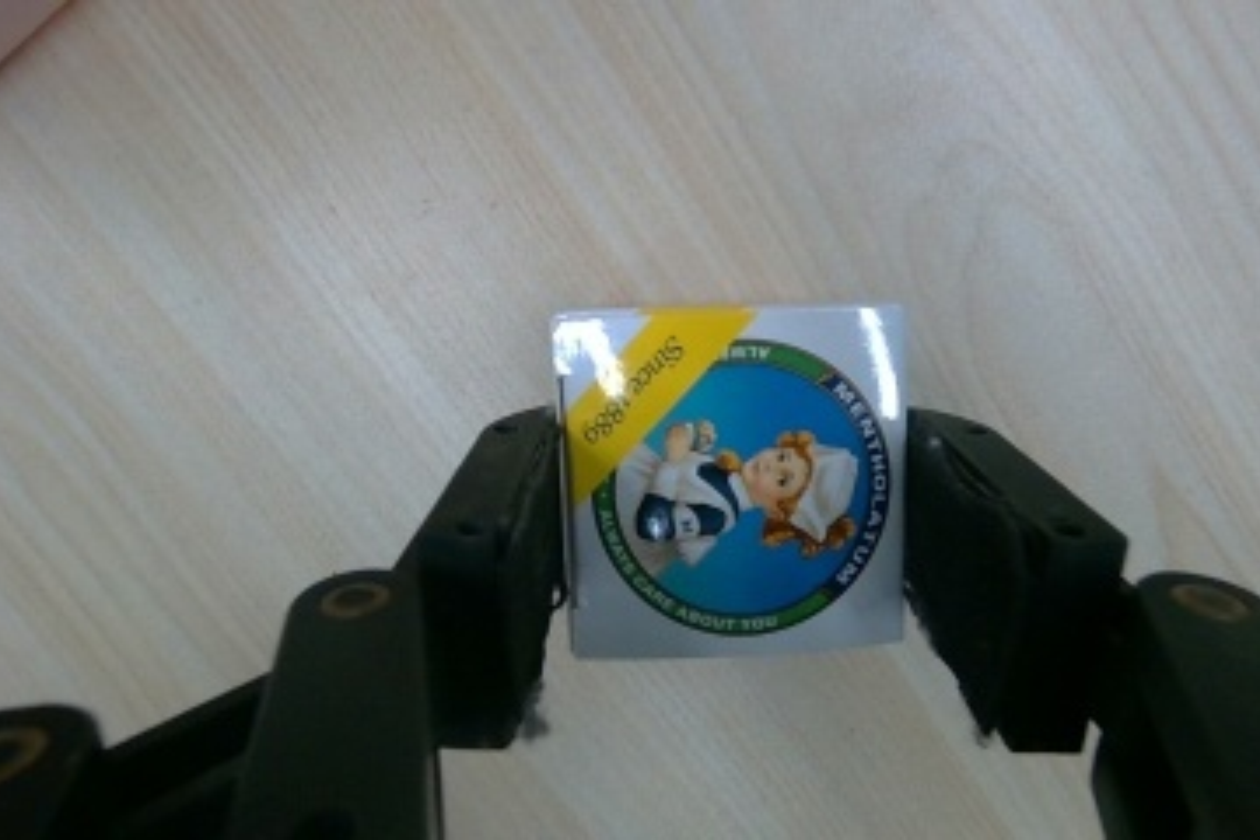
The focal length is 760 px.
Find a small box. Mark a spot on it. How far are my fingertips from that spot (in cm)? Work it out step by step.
Where the fingertips would meet: at (723, 463), depth ~ 11.2 cm
Small box: at (733, 407), depth ~ 9.6 cm
Forward = object depth - fingertip depth = 9.6 - 11.2 = -1.6 cm
Right of the fingertips ~ 0.0 cm
Down from the fingertips ~ -0.8 cm
Straight-line distance = sqrt(forward**2 + right**2 + down**2) = sqrt((-1.6)**2 + 0.0**2 + (-0.8)**2) = 1.8 cm
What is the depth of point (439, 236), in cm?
15.1
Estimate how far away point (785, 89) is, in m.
0.15
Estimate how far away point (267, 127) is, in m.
0.15
